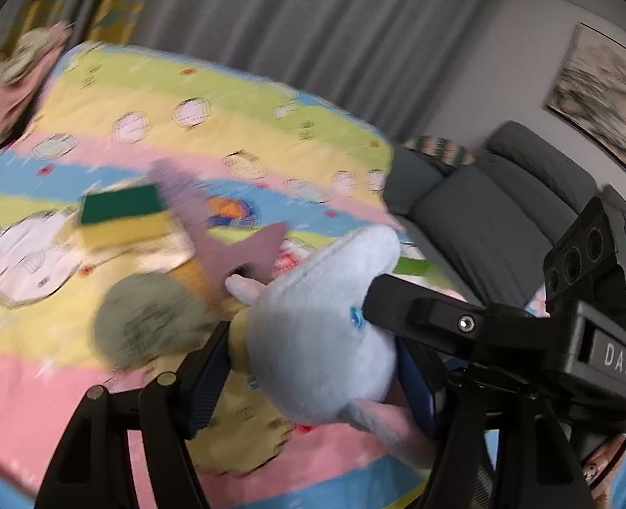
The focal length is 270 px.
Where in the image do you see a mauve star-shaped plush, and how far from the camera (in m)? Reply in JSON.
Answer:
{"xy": [220, 257], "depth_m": 0.266}

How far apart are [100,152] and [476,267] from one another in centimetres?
102.1

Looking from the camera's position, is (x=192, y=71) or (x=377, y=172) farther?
(x=377, y=172)

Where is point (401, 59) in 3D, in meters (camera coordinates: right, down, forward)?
(0.440, -0.975, 1.025)

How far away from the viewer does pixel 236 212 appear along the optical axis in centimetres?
37.7

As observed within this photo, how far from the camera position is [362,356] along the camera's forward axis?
90 millimetres

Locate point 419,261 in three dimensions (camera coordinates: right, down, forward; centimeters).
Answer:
(18.3, 1.2, 43.4)

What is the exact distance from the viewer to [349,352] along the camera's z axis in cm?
9.0

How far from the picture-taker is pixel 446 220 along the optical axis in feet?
2.793

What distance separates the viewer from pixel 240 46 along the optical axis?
0.739 meters

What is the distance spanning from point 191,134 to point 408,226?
0.733 m

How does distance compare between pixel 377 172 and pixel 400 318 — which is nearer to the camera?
pixel 400 318

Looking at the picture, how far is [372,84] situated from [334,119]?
64.0 centimetres

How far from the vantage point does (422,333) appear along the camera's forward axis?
7.7 centimetres

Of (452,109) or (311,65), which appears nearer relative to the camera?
(311,65)

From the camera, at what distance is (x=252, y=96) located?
55.9 centimetres

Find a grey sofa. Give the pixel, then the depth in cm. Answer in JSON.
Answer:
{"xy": [481, 207], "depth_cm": 81.0}

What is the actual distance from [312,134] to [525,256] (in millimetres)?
762

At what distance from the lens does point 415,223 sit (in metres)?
0.958

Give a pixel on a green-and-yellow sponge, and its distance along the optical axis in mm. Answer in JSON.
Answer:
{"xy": [123, 216], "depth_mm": 185}
